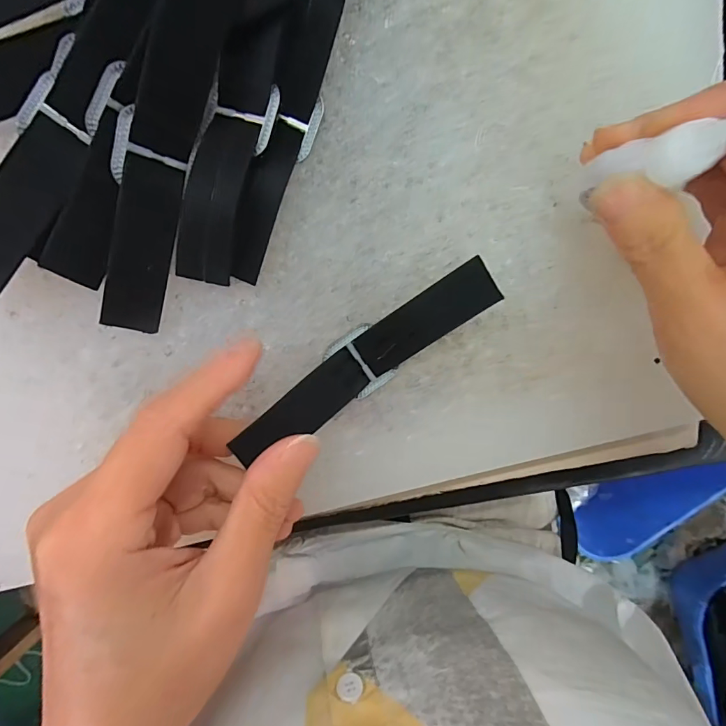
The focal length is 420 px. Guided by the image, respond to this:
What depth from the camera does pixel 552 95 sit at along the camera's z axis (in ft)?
0.574

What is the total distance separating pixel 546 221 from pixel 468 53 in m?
0.074

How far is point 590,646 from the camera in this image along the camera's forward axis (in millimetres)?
209

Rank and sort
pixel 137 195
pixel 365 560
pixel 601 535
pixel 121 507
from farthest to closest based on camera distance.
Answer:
pixel 601 535, pixel 365 560, pixel 137 195, pixel 121 507

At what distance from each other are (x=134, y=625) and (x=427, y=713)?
140mm

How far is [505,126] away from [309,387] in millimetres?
135

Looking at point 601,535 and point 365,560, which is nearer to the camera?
point 365,560

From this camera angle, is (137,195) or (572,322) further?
(572,322)

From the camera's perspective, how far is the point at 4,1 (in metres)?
0.138

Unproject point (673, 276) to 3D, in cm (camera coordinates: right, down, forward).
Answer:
(10.3, -2.9, 14.0)

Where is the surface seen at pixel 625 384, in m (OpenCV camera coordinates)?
(0.123, 0.010, 0.198)

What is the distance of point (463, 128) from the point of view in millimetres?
174

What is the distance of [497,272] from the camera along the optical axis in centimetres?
18.7

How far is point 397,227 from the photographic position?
17.7 centimetres

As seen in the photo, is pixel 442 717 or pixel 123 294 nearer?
pixel 123 294

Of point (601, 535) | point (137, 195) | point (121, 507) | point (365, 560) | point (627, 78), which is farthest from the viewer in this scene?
point (601, 535)

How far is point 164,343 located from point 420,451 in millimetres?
120

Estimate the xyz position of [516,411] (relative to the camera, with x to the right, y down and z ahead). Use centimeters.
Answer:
(7.2, 2.3, 20.0)

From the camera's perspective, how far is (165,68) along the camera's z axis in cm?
13.8

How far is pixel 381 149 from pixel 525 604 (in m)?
0.244

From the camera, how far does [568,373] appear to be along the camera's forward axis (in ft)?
0.648

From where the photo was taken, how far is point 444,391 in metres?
0.192

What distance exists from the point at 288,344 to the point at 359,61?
114 millimetres
